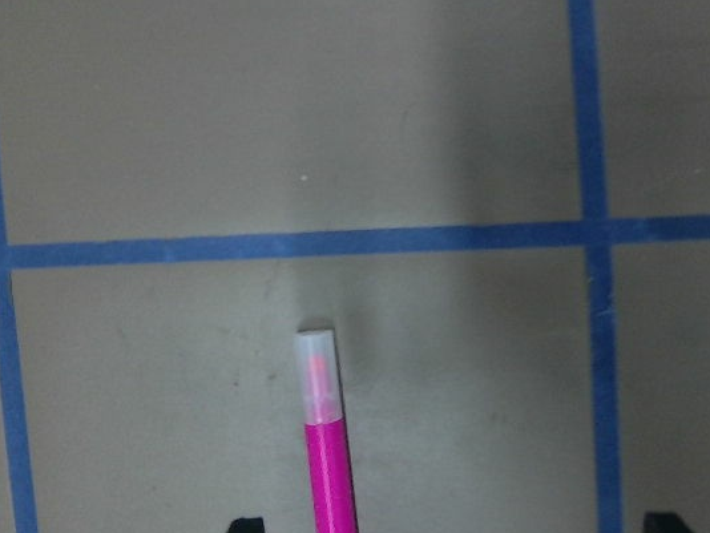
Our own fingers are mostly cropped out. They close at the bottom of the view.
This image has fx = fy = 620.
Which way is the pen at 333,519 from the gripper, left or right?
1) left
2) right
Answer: 1
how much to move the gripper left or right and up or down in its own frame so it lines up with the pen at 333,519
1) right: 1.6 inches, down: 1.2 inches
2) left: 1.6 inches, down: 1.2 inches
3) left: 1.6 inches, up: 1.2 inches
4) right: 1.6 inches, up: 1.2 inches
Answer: 2
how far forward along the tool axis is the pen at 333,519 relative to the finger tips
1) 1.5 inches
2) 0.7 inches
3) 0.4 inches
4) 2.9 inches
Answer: 4
